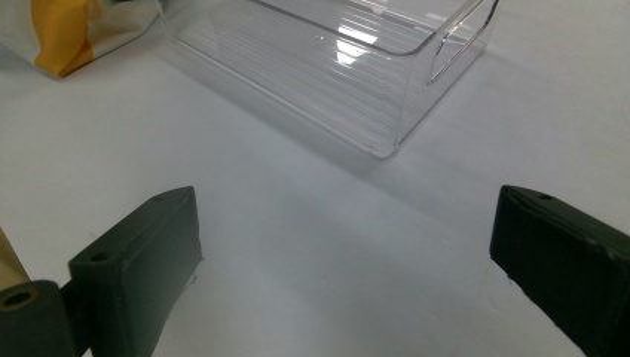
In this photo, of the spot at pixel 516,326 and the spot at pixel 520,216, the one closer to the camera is the spot at pixel 520,216.
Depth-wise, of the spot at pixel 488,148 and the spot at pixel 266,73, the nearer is the spot at pixel 488,148.
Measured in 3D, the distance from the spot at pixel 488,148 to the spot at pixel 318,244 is 125 mm.
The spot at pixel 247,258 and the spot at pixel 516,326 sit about 134 mm from each other.
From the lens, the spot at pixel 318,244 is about 177 mm away.
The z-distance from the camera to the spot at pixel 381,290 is 160 mm.
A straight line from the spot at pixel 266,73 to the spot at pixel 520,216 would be 228 mm long.
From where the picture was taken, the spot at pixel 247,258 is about 176 mm away.
